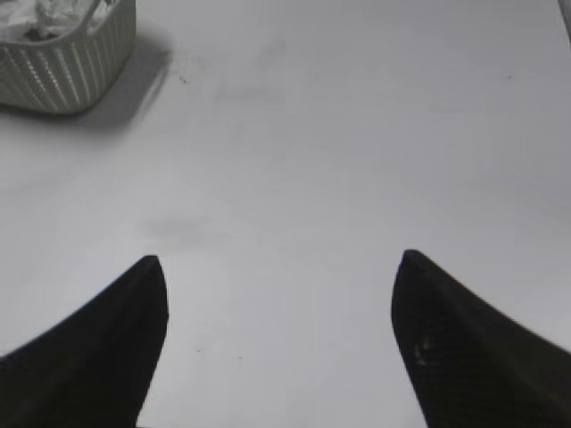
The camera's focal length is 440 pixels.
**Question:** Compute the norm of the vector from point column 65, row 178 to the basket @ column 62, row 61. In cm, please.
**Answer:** Looks like 9.2 cm.

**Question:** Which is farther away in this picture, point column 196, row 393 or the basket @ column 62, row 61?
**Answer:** It's the basket @ column 62, row 61.

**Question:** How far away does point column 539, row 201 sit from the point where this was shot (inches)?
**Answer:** Looks like 14.6 in.

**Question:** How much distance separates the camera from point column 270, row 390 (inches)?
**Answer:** Approximately 11.1 in.

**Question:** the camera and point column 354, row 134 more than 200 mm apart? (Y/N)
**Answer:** Y

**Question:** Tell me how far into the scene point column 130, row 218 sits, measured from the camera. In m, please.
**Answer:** I'd say 0.344 m.

